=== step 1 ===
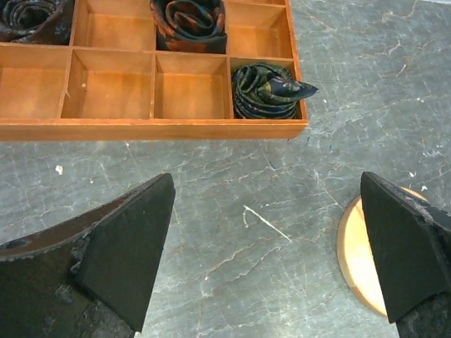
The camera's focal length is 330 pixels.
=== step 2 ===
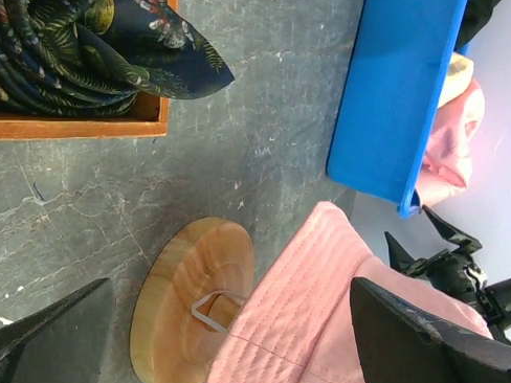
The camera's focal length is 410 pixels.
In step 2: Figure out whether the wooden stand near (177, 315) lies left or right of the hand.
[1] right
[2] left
2
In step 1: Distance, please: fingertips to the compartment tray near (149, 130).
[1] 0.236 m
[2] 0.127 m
1
